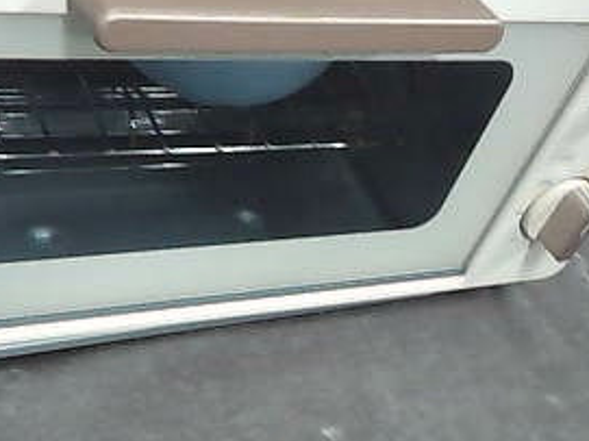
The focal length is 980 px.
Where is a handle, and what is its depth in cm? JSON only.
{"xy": [138, 11], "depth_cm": 26.0}
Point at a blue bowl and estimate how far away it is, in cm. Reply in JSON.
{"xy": [268, 85], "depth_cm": 33.9}
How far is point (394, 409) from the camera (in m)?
0.460
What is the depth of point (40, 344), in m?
0.403
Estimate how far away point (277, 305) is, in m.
0.441
